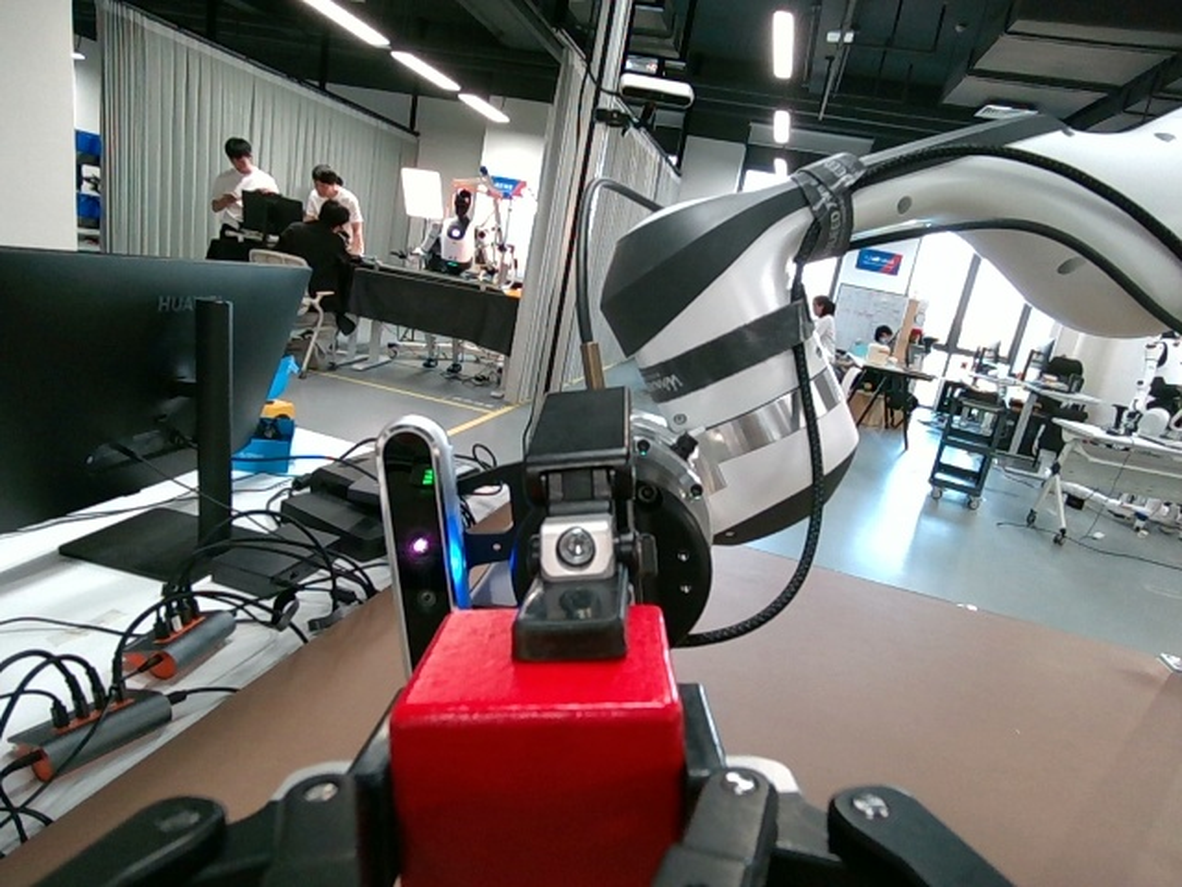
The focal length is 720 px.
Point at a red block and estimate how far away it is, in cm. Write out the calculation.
Position in the image: (540, 767)
Opposite edges: (392, 746), (682, 746)
Apparent span = 682 - 392 = 290 px
Physical span ≈ 4.8 cm
Distance from the camera = focal length · physical span / apparent span = 720 · 4.8 / 290 = 11.9 cm
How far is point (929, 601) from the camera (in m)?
1.266
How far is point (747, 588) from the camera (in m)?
1.177
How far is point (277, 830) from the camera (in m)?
0.106
